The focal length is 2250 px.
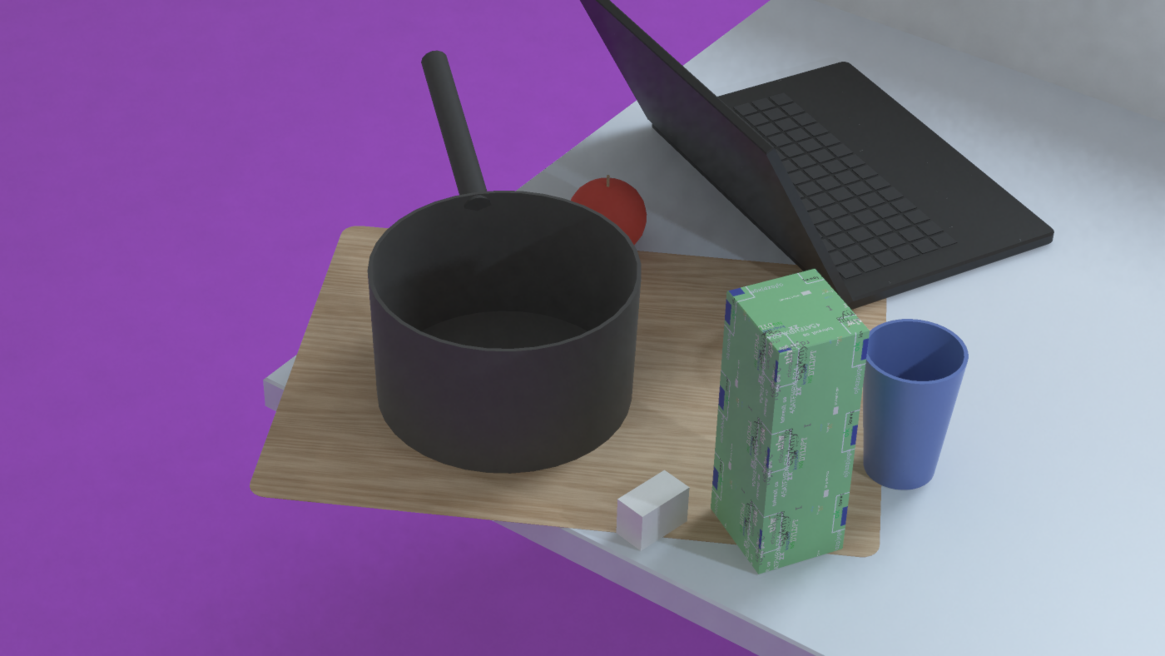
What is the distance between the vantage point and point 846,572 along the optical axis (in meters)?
1.565

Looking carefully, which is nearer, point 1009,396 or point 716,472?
point 716,472

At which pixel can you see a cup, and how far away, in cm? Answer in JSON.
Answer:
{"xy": [906, 405], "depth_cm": 157.5}

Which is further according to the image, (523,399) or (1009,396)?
(1009,396)

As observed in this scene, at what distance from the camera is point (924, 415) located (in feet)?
5.190

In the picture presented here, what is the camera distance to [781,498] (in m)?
1.524

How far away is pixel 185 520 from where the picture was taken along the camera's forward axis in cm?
256.4

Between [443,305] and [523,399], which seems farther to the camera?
[443,305]

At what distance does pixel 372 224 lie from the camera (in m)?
3.039

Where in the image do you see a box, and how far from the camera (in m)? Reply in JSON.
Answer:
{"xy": [787, 419], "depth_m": 1.481}

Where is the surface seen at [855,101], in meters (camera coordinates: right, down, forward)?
(0.247, -0.205, 2.035)

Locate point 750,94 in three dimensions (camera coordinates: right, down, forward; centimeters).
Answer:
(15.2, -21.1, 204.0)

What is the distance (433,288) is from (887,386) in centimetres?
38.1

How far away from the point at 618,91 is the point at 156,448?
99.4 cm

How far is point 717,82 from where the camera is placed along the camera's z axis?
208.0 centimetres

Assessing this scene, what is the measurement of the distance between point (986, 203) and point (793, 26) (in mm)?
345

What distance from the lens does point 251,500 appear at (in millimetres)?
2594

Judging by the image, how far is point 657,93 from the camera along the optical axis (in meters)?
1.879

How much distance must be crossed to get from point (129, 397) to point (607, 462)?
122.5 cm
